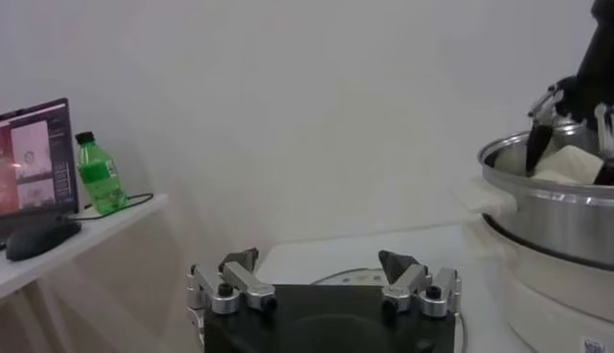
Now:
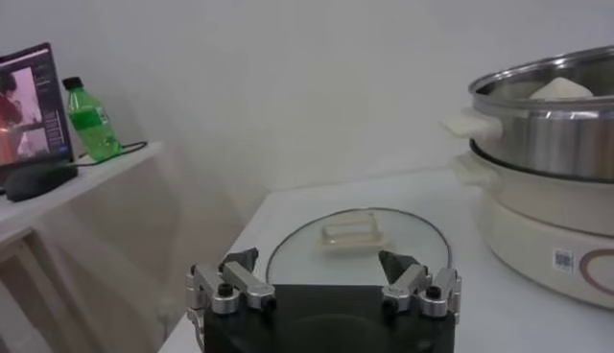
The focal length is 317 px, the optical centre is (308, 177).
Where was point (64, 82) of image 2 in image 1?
[77, 136]
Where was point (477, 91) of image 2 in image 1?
[486, 160]
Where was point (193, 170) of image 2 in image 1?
[197, 219]
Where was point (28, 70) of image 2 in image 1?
[43, 123]
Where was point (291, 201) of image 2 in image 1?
[296, 256]
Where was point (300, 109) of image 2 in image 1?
[307, 163]
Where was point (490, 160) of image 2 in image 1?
[506, 235]
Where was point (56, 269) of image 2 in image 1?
[50, 316]
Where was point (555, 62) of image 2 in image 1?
[564, 129]
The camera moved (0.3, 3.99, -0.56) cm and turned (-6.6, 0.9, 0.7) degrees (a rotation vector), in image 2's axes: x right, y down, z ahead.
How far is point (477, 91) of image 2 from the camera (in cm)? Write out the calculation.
In image 1: (486, 160)
Lens distortion: small
Corrected for the turn = (486, 160) rotated by (6.6, -0.9, -0.7) degrees = (481, 121)
Shift in y = 121 - 91 = 30 px
Pixels from centre = 121 - 177 = -56 px
Depth = (focal length · move down - pixels from centre · move ahead) / shift = (317 · 3.99 - (-56) · (-0.56)) / 30 = (1264.83 - 31.36) / 30 = 1233.47 / 30 = 41.1 cm
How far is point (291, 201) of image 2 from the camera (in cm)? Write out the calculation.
In image 1: (296, 256)
Lens distortion: small
Corrected for the turn = (296, 256) rotated by (6.6, -0.9, -0.7) degrees = (292, 218)
Shift in y = 218 - 201 = 17 px
Pixels from centre = 218 - 177 = 41 px
Depth = (focal length · move down - pixels from centre · move ahead) / shift = (317 · 3.99 - 41 · (-0.56)) / 17 = (1264.83 - (-22.96)) / 17 = 1287.79 / 17 = 75.8 cm
